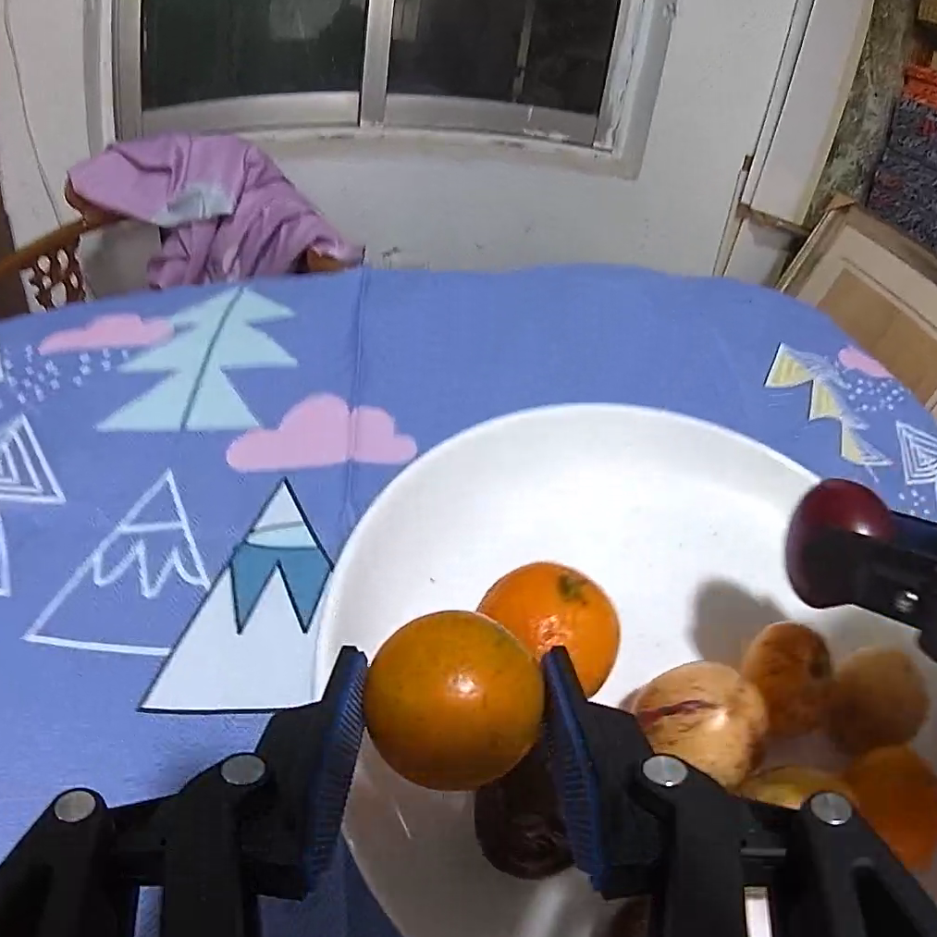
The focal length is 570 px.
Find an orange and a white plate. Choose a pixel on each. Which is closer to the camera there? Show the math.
Orange: at (451, 700), depth ≈ 10.0 cm
White plate: at (672, 509), depth ≈ 23.9 cm
Compare the depths: 10.0 < 23.9
Answer: orange
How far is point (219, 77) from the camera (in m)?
0.859
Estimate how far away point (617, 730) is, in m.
0.090
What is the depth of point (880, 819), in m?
0.115
